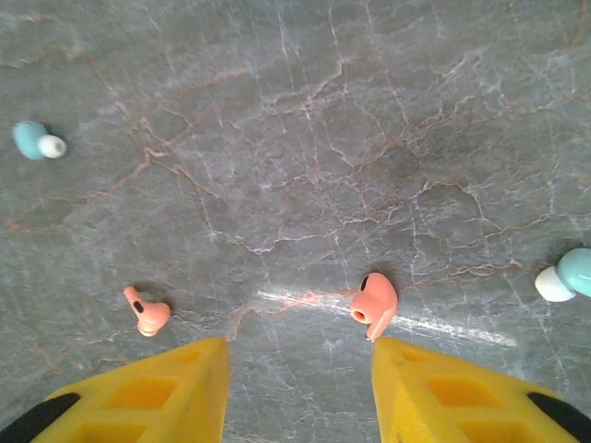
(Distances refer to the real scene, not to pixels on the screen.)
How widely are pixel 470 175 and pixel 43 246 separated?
0.806 feet

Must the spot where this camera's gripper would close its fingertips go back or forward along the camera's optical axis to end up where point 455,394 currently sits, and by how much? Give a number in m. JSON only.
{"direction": "back", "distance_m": 0.022}

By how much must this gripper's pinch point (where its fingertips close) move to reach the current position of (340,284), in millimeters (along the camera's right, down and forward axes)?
(18, -5, 71)

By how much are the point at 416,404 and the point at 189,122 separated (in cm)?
15.4

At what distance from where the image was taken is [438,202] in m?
0.143

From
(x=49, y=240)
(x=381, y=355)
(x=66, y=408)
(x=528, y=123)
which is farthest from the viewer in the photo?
(x=49, y=240)

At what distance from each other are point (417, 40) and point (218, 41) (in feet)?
0.278

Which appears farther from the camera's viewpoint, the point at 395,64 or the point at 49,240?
the point at 49,240

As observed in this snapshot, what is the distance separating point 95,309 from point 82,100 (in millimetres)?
124

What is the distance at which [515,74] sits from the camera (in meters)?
0.125

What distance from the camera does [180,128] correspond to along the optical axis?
17.5 centimetres

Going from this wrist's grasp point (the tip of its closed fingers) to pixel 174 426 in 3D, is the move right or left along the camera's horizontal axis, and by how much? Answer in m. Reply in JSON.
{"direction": "left", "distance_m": 0.020}

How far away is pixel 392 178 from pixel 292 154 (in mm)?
44

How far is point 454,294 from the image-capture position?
14.8 cm

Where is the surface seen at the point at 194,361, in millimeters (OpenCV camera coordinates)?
(-22, 30, 76)

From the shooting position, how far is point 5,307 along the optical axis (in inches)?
9.96

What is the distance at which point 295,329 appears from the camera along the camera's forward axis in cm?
17.7

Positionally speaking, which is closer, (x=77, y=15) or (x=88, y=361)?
(x=77, y=15)

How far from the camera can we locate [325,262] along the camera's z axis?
16.4 centimetres

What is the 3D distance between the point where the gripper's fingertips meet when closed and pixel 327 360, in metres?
0.089

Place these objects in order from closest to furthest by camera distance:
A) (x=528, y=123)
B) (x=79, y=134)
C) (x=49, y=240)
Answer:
1. (x=528, y=123)
2. (x=79, y=134)
3. (x=49, y=240)

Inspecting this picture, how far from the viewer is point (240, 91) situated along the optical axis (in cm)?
16.0

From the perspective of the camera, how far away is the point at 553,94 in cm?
12.3

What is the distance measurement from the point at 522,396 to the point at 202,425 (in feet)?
0.195

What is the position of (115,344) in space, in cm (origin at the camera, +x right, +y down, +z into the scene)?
(-11.4, 7.9, 22.3)

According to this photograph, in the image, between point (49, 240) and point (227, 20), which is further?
point (49, 240)

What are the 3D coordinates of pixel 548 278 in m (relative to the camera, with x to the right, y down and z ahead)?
(0.089, 0.021, 0.128)
